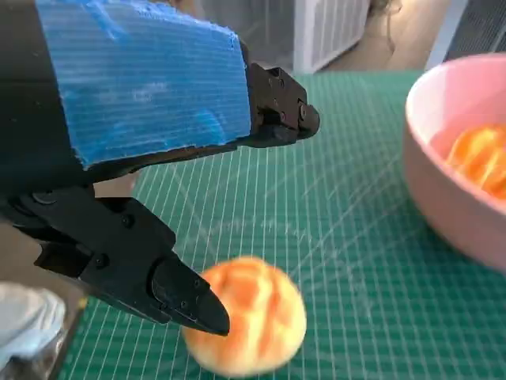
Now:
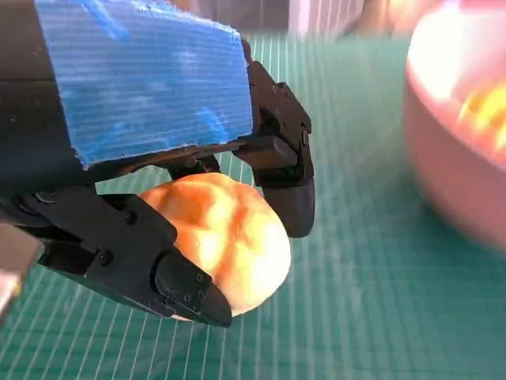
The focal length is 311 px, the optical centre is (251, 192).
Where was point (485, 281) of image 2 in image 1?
[483, 297]
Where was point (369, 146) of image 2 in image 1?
[375, 176]
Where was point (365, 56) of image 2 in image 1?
[368, 91]
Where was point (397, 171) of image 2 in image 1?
[401, 199]
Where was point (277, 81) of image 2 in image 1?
hidden
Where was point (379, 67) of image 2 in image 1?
[381, 101]
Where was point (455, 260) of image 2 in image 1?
[456, 279]
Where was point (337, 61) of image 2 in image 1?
[342, 96]
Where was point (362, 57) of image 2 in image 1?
[365, 91]
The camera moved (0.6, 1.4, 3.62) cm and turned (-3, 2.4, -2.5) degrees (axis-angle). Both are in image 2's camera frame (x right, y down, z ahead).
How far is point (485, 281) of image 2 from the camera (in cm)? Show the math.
Match in image 1: (483, 297)
Lens distortion: small
Without the rotation = (483, 297) rotated by (3, -2.4, 2.5) degrees = (456, 286)
Shift in x = 456 - 485 = -29 px
Pixels from centre = 456 - 251 = 205 px
Depth = (focal length * move right - pixels from centre * move ahead) / shift = (311 * 0.6 - 205 * 3.62) / (-29) = (186.6 - 742.1) / (-29) = -555.5 / (-29) = 19.2 cm
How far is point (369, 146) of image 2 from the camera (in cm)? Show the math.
Match in image 1: (375, 176)
Lens distortion: small
Without the rotation = (375, 176) rotated by (3, -2.4, 2.5) degrees = (361, 165)
Shift in y = 165 - 146 = 19 px
Pixels from centre = 165 - 192 = -27 px
Depth = (focal length * move down - pixels from centre * move ahead) / shift = (311 * 1.4 - (-27) * 3.62) / 19 = (435.4 - (-97.74)) / 19 = 533.14 / 19 = 28.1 cm
